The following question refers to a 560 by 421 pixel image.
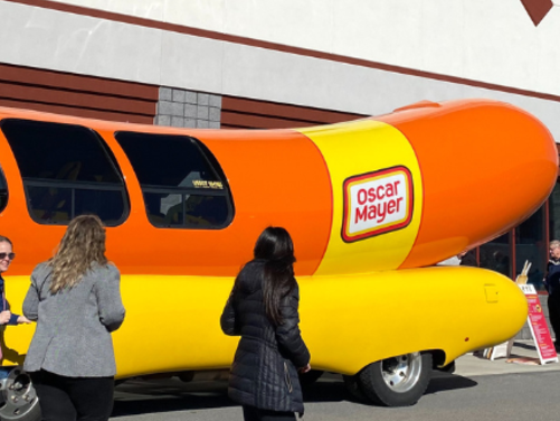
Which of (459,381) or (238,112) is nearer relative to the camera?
(459,381)

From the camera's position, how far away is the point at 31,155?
6.70 meters

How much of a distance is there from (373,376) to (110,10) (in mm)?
6762

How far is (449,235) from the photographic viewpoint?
8.68m

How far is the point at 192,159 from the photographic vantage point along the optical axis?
7375 millimetres

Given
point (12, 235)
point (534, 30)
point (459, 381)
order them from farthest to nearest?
point (534, 30) → point (459, 381) → point (12, 235)

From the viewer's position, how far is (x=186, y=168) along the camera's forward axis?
731cm

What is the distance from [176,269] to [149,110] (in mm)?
5445

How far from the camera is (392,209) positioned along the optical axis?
8143 millimetres

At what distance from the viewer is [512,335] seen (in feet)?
29.9

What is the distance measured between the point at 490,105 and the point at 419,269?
2125 mm

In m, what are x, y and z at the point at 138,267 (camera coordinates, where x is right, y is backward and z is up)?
(-1.15, -6.94, -0.46)

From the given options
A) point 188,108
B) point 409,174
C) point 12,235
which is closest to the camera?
point 12,235

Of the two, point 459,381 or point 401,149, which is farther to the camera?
point 459,381

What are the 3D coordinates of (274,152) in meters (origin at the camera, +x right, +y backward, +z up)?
(-0.05, -7.80, 0.53)

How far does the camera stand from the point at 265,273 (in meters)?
4.20

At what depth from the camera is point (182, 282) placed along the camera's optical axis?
23.1 feet

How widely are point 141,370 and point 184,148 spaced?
194 cm

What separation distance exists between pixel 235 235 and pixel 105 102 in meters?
5.17

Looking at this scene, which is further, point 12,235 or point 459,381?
point 459,381

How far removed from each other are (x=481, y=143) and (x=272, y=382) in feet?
17.9

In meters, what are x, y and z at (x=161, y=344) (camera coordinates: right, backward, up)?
(-0.94, -6.83, -1.07)

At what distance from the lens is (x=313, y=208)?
7.65m
